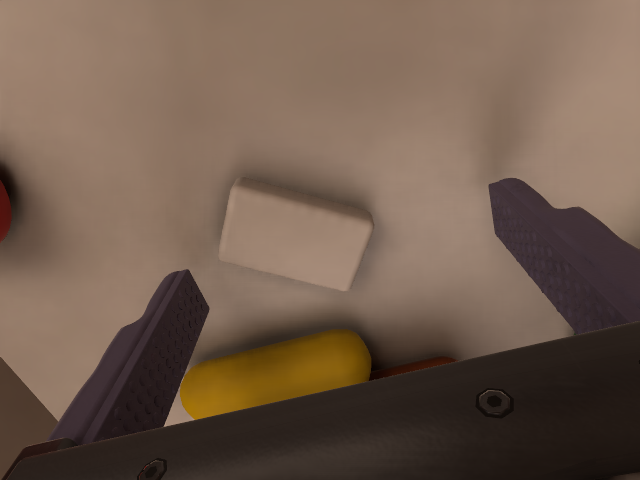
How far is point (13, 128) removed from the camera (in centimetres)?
15.2

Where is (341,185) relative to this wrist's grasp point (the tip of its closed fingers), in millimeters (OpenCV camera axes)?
(2, -25, 9)

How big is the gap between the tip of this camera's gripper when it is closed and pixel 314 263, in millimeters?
13

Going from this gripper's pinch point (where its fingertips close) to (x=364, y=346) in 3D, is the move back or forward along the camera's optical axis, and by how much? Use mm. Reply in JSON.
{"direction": "forward", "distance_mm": 29}

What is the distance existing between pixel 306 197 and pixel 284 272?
3.1 cm

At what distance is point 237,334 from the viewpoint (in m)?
0.196

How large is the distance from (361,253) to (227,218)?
0.052 meters

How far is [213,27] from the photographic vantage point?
5.36 inches

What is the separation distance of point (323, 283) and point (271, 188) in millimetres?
43

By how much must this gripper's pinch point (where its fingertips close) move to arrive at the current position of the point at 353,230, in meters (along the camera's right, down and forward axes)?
(0.006, -0.008, 0.002)

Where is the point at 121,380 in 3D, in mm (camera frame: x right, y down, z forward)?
(-51, 36, 108)

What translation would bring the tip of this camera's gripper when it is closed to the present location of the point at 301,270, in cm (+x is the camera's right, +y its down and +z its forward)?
(-1.4, 0.8, 1.0)

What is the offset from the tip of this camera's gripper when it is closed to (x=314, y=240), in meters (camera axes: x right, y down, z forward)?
(-0.009, -0.004, 0.004)

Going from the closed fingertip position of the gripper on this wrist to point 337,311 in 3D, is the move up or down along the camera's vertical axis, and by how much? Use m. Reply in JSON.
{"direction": "down", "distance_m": 0.028}

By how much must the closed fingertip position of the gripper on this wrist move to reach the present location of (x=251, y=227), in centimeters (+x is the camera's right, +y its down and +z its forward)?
(-3.2, -0.9, 0.2)

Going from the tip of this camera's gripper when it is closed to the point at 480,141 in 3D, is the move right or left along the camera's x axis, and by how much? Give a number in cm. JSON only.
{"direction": "right", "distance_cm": 5.2}

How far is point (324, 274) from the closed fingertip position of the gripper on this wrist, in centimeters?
1.5

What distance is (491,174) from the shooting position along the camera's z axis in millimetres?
159

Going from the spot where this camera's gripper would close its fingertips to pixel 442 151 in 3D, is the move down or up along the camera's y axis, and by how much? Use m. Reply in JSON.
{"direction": "up", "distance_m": 0.037}

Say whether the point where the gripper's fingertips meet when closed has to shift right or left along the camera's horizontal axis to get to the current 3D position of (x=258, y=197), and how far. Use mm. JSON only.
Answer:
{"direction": "left", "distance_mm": 29}
